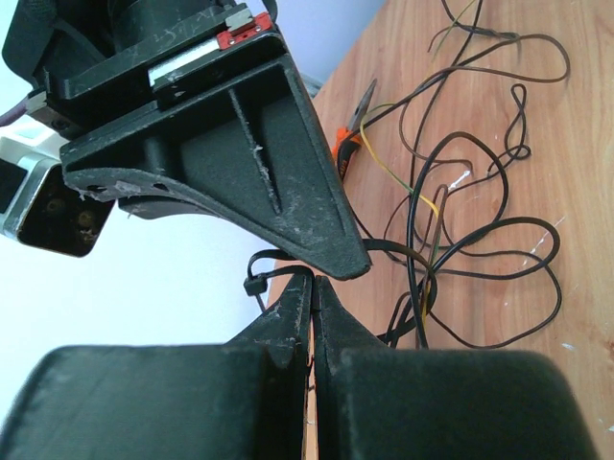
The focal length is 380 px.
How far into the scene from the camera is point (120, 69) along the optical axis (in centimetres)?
13.5

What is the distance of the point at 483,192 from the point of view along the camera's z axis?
0.251m

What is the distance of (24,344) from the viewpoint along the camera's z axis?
0.487m

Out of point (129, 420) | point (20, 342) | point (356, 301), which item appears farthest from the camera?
point (20, 342)

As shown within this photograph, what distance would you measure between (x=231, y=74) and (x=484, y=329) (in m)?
0.190

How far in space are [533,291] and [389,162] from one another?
0.711 ft

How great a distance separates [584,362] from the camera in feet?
0.538

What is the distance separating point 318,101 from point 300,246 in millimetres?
619

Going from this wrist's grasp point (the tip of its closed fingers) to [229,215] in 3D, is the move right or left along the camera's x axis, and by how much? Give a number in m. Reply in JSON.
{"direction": "left", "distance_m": 0.029}

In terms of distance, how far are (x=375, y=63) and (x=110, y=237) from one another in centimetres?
46.3

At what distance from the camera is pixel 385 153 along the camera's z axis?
39.7 cm

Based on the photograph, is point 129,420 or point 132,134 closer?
point 129,420

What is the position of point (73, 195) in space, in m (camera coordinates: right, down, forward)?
(-0.118, -0.018, 0.182)

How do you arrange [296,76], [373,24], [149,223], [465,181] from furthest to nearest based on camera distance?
[149,223], [373,24], [465,181], [296,76]

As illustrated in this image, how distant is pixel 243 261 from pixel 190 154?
49.7cm

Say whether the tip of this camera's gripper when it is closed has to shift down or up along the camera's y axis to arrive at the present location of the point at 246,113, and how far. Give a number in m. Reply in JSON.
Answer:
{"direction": "up", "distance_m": 0.062}

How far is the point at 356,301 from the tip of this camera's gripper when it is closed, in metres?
0.219

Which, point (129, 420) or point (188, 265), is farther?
point (188, 265)

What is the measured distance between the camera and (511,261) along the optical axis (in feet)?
0.702

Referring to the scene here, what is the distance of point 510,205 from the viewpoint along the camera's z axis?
226 millimetres

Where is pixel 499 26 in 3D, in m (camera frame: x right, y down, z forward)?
(0.145, -0.161, 0.288)

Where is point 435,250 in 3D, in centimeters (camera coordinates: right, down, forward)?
(9.0, 1.3, 27.4)

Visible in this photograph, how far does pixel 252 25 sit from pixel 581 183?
17.7 cm

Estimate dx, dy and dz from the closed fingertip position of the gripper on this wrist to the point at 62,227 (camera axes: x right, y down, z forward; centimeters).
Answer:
(-12.2, -2.1, 3.3)

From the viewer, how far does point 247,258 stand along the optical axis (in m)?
0.639

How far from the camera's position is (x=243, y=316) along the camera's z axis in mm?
606
